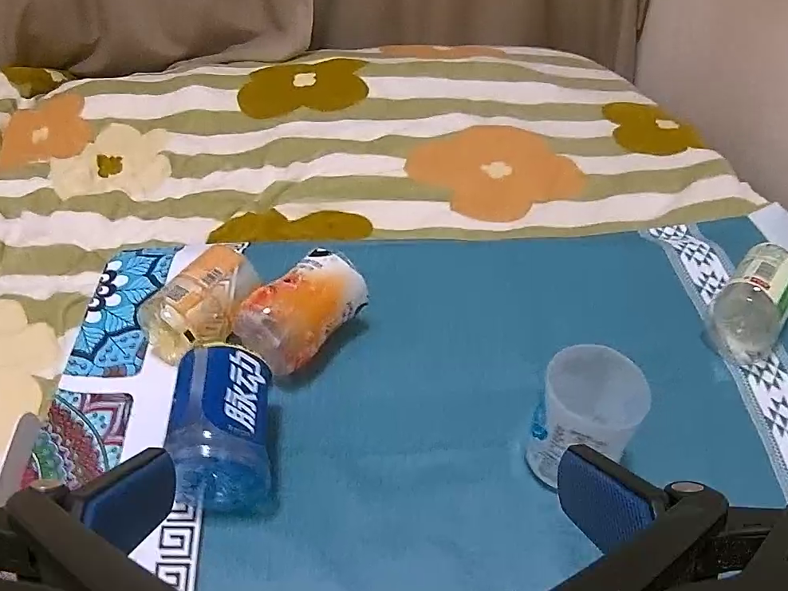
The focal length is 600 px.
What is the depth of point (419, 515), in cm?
33.4
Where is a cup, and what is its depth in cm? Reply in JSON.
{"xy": [597, 398], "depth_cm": 32.1}
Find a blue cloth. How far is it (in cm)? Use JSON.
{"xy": [411, 506], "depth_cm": 33.8}
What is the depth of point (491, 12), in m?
1.372
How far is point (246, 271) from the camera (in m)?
0.412
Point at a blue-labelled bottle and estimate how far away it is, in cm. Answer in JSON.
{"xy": [216, 438], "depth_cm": 30.4}
